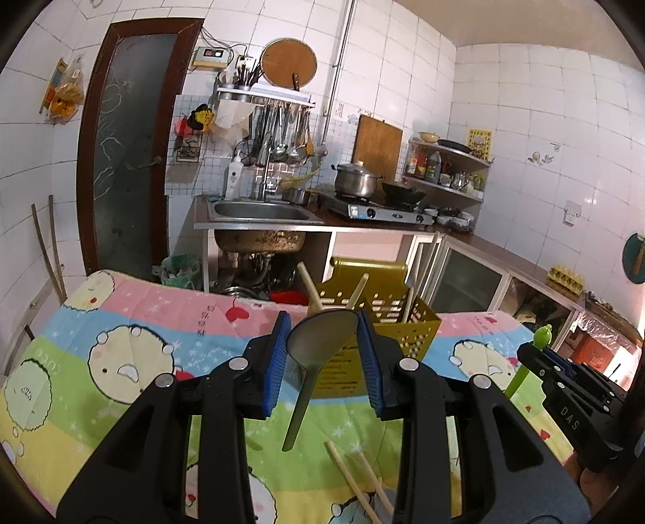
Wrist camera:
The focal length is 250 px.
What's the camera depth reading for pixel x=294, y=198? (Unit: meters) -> 1.498 m
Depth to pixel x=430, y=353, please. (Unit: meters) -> 0.390 m
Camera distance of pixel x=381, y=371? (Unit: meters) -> 0.074 m
